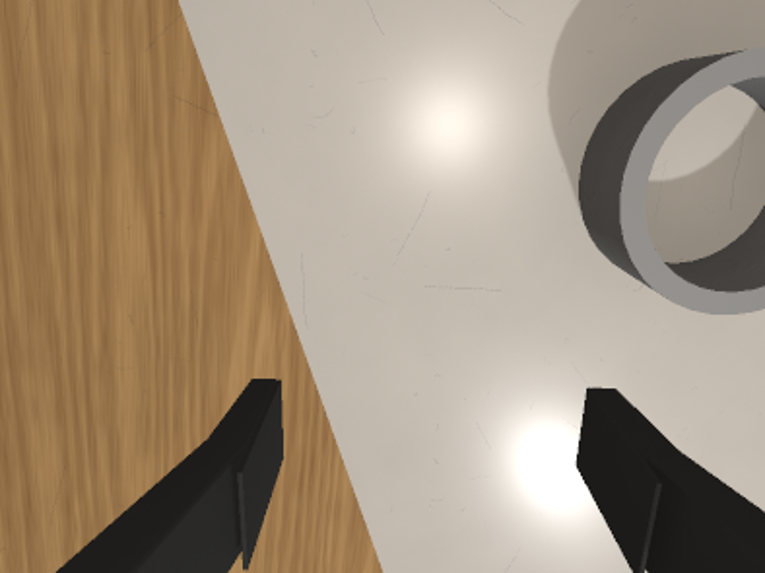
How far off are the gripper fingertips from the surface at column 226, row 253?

18cm

